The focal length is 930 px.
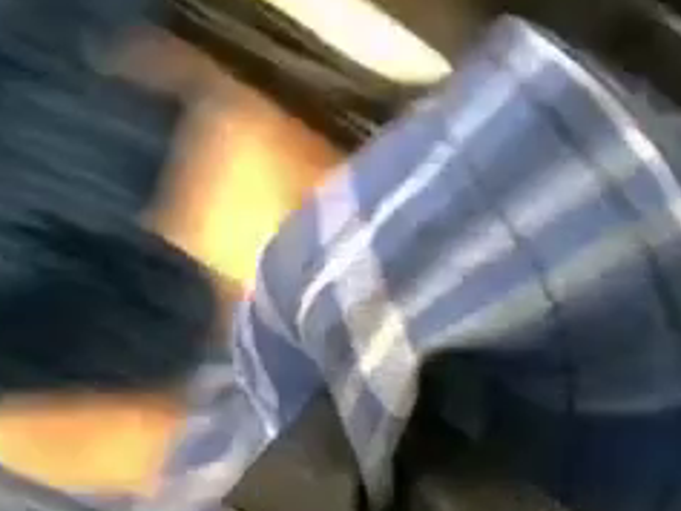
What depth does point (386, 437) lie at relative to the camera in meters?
0.088

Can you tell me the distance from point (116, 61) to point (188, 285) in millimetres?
139

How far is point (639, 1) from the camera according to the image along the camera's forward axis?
9.41 inches

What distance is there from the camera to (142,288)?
0.426 m

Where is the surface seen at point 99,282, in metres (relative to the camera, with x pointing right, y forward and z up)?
(-0.108, 0.410, -0.012)

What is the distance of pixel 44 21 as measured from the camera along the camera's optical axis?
0.470m

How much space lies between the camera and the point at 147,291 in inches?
16.87

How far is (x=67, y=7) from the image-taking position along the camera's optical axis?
49.5 cm

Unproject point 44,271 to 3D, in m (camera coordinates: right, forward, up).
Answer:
(-0.128, 0.395, -0.007)

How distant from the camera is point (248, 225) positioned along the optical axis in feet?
1.766

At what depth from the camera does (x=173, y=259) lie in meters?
0.446

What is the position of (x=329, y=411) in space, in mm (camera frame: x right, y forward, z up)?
(-1, 95, -16)

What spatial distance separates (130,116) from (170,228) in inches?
2.44

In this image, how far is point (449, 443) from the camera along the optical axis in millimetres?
87

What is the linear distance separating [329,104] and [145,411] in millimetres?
260

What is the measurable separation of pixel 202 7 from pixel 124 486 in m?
0.313
